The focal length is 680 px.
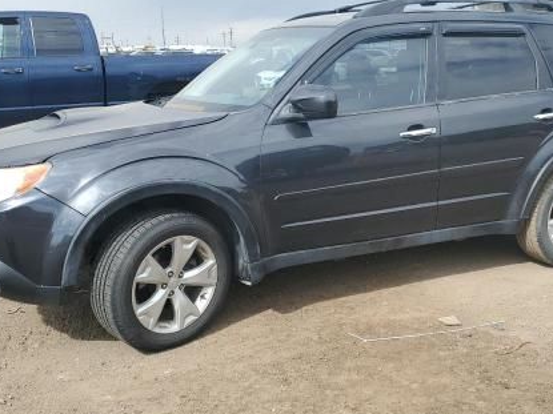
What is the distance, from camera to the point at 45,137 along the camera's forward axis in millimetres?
3741

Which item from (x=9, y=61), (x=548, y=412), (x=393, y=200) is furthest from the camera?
(x=9, y=61)

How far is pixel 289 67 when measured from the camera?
13.2 ft

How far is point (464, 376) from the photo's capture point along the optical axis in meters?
3.28

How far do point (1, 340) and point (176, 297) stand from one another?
3.50 ft

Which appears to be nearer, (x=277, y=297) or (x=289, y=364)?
(x=289, y=364)

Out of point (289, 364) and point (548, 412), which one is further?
point (289, 364)

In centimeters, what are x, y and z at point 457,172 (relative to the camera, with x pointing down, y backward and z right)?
(-22, -428, 117)

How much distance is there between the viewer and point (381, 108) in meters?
4.11

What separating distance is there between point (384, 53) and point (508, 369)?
80.1 inches

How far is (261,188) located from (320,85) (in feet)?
2.27

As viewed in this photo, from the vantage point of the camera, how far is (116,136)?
3.65 meters

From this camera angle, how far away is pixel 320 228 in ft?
13.1

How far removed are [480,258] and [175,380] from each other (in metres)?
2.71

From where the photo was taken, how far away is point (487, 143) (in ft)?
14.2

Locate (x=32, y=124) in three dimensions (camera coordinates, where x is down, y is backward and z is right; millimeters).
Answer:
(-510, -4282, -1498)

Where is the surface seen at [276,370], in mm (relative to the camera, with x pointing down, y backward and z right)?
(823, -3418, 2)

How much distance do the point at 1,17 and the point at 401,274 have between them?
699 centimetres

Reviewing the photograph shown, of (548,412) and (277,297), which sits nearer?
(548,412)

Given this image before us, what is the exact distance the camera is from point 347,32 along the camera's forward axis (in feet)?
13.5

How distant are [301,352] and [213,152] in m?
1.18

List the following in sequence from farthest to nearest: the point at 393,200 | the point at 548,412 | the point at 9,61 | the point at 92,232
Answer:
1. the point at 9,61
2. the point at 393,200
3. the point at 92,232
4. the point at 548,412

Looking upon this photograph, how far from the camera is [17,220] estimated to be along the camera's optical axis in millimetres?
3422
